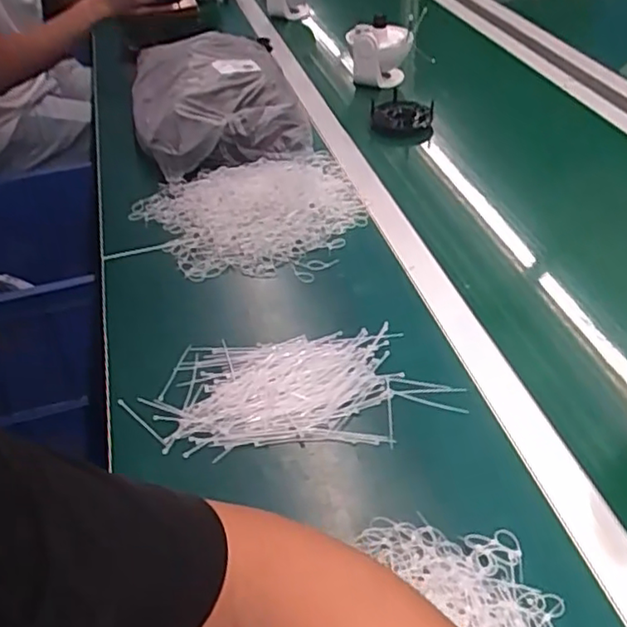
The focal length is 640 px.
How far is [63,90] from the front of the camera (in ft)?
4.134

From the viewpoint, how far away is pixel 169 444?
567mm

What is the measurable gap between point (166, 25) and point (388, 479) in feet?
3.036

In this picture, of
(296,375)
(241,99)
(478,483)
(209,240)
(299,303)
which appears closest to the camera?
(478,483)

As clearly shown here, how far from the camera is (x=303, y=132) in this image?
0.908 meters

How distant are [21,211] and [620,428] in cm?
105.4

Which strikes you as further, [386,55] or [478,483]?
[386,55]

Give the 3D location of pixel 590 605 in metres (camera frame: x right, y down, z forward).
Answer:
(0.195, 0.205, 0.446)

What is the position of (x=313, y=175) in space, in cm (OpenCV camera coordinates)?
(0.1, -19.0, 87.7)

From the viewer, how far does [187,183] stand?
85.3 centimetres

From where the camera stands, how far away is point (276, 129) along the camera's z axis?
89.3cm

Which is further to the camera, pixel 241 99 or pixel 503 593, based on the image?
pixel 241 99

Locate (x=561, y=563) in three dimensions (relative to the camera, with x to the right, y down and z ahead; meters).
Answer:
(0.184, 0.185, 0.470)

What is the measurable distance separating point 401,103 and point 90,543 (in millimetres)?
935

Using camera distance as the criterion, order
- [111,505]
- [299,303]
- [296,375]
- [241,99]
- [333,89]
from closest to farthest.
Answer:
[111,505] → [296,375] → [299,303] → [241,99] → [333,89]

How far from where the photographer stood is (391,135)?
3.425 feet

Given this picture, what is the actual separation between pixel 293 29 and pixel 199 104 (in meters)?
0.663

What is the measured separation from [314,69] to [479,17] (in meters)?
0.297

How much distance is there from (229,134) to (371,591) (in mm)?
698

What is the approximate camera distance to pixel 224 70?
36.54 inches

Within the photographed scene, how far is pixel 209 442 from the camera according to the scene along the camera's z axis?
1.865 ft

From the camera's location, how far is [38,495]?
0.849 ft
